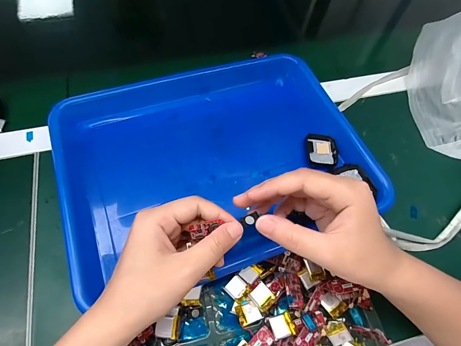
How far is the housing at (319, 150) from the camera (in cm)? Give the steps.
Edge pixels: (322, 135), (322, 166)
True size ≈ 3.7 cm
Size in pixels = 166 - 135 = 31 px
Focal length ≈ 280 px
Depth = focal length × true size / size in pixels = 280 × 3.7 / 31 = 33.4 cm
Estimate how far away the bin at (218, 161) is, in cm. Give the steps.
Edge pixels: (70, 282), (388, 175)
True size ≈ 39.4 cm
Size in pixels = √((388 - 70)² + (282 - 175)²) = 336 px
Depth = focal length × true size / size in pixels = 280 × 39.4 / 336 = 32.8 cm
